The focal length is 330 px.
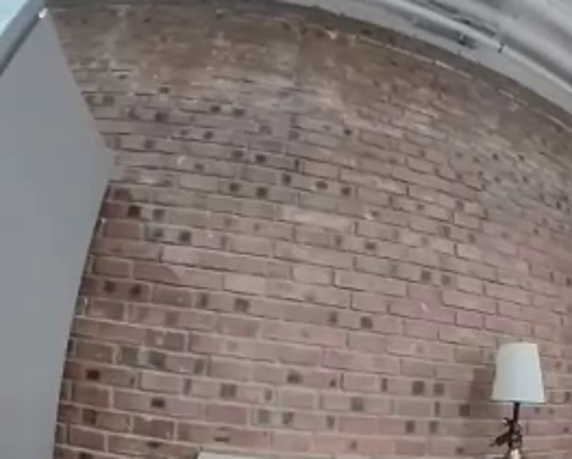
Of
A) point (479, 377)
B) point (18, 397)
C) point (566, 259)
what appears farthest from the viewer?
point (566, 259)

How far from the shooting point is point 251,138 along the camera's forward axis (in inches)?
42.40

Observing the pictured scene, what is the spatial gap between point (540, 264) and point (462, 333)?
0.52 metres

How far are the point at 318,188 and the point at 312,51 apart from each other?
2.126ft

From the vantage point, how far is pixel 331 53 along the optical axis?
1.33 meters

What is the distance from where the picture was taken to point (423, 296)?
3.149ft

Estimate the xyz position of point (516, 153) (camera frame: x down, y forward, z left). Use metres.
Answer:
(-0.386, 1.340, -1.005)

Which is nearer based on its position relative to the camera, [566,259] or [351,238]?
[351,238]

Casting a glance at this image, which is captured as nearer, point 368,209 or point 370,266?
point 370,266

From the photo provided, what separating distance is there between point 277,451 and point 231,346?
0.30 metres

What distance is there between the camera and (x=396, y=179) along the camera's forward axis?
3.671 ft

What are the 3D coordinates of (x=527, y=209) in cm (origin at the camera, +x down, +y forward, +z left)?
(-13.0, 121.8, -98.1)

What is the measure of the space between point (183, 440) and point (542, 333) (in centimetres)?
127.7

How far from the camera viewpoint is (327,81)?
1.25 m

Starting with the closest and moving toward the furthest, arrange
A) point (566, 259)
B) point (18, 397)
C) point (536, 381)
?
point (18, 397) < point (536, 381) < point (566, 259)

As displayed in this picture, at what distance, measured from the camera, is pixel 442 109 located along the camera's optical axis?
1326 millimetres

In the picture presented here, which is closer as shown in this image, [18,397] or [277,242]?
[18,397]

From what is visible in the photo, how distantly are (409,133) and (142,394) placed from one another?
1239 mm

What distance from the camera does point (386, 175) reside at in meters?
1.12

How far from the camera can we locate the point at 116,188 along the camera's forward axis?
0.93 meters

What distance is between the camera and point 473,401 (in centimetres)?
85.1

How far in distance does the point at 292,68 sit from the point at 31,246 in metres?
1.07

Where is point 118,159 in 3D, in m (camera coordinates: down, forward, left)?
(-0.233, 0.969, 0.505)
